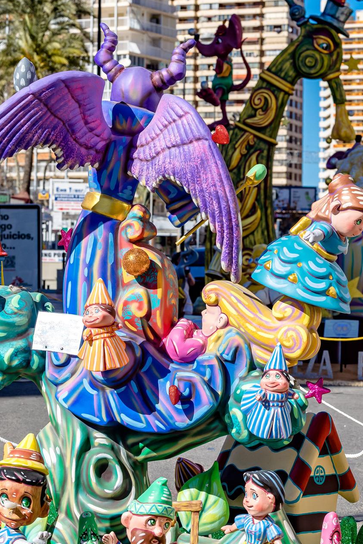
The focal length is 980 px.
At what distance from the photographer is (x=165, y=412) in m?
4.88

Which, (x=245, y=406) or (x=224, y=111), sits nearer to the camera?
(x=245, y=406)

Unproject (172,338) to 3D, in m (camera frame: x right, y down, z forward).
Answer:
(-0.05, 0.34, 5.02)

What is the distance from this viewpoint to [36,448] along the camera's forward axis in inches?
186

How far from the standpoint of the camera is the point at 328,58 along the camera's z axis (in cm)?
1529

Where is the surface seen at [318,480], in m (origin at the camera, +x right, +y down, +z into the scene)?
(0.73, 1.11, 5.24)

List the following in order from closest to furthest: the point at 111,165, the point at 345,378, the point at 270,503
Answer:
the point at 270,503 → the point at 111,165 → the point at 345,378

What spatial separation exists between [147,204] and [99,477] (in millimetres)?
29891

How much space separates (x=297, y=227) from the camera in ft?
16.7

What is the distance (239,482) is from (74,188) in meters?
20.4

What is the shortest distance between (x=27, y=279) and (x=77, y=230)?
10.2m

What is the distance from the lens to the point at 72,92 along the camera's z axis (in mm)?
5130

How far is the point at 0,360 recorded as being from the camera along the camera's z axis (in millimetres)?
5043

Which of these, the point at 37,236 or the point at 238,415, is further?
the point at 37,236

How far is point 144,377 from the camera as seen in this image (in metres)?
4.91

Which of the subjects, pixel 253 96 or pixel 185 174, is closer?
pixel 185 174

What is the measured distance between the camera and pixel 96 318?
4.57 m

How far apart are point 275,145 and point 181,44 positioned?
10408mm

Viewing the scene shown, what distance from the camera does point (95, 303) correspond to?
4658mm

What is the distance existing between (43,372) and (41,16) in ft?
81.6

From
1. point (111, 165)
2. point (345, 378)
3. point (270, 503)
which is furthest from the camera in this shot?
point (345, 378)

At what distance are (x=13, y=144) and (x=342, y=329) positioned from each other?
10.6m

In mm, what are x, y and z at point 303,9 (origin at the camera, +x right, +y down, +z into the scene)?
(1971, -4243, 15824)
